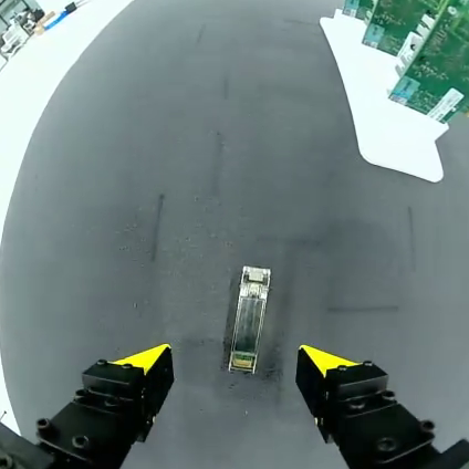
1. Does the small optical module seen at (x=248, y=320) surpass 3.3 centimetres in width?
No
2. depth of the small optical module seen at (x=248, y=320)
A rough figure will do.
I'd estimate 0.12 metres.
